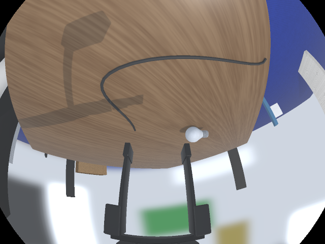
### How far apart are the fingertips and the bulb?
Approx. 224mm

